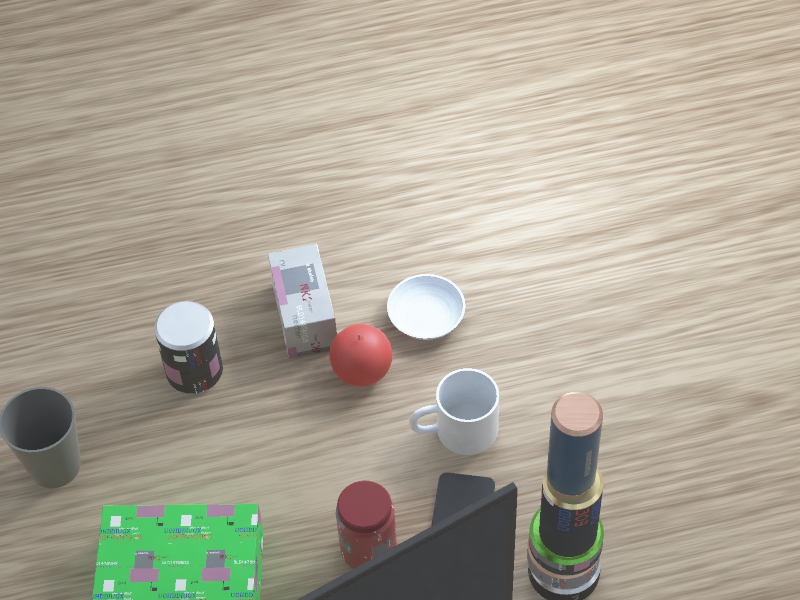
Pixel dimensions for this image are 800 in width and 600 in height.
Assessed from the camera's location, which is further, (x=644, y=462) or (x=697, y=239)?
(x=697, y=239)

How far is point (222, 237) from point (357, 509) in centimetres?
53.5

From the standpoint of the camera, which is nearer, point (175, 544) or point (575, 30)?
point (175, 544)

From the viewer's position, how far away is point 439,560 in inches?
66.09

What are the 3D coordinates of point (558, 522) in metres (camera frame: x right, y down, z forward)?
(0.174, 0.244, 1.910)

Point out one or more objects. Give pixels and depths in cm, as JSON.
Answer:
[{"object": "box", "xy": [302, 300], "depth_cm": 223.3}, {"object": "jar", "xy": [365, 522], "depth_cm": 199.9}]

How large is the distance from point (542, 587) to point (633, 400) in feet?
0.992

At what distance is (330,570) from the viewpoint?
6.863 ft

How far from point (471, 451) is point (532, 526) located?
194mm

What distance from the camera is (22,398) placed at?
212.2 cm

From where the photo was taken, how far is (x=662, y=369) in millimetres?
2240

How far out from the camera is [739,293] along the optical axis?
2304 millimetres

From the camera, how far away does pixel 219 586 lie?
201.0cm

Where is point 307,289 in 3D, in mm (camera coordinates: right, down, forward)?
(-119, -14, 2243)

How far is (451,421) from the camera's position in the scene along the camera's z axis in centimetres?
212.2

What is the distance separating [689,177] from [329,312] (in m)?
0.561

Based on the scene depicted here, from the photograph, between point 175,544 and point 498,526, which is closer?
point 498,526

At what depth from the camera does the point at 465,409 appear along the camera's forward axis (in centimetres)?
221.0
